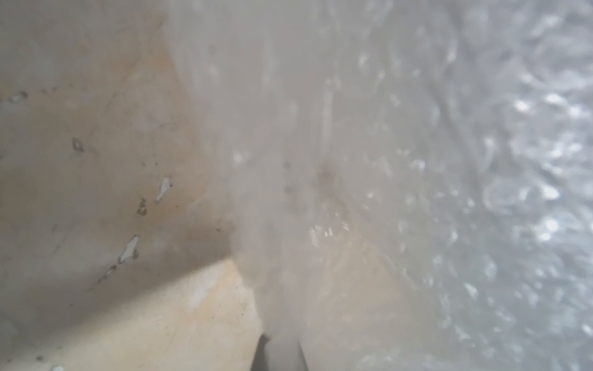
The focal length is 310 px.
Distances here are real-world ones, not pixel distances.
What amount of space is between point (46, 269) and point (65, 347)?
0.026 meters

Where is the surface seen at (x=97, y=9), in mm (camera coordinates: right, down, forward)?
(-52, -43, 72)

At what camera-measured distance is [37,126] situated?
0.237 feet

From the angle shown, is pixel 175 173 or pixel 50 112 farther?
pixel 175 173

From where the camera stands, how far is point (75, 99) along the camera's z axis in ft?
0.247

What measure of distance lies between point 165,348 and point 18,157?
0.258ft

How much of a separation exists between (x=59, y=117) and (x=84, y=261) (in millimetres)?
41

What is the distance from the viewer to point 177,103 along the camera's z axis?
0.091m

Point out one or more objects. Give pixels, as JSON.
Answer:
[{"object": "bubble wrap", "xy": [483, 117]}]

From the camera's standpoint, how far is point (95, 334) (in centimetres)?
9.7

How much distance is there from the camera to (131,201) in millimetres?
91

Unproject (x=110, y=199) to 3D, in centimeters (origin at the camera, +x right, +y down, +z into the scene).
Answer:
(-5.6, 0.4, 8.8)

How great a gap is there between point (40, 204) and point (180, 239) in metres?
0.042

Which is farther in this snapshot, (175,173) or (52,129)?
(175,173)

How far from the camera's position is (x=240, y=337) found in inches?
5.21

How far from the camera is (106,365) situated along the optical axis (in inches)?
4.02

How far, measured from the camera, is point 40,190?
0.077 metres
